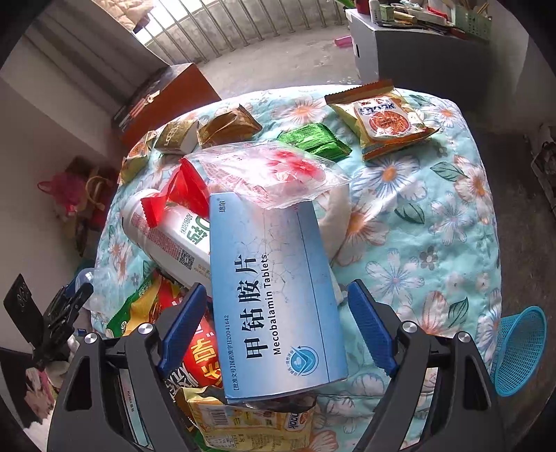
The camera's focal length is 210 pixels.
How far off is the blue medicine box near x=274, y=295 from point x=177, y=270 in cm? Digits only.
9.2

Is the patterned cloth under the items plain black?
No, the cloth is pale blue with flowers and leaves on it.

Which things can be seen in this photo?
A blue medicine box, several shiny wrapped packets, a floral cloth, a blue round basin and black gripper jaws are in view.

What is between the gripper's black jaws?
A blue box with white lettering

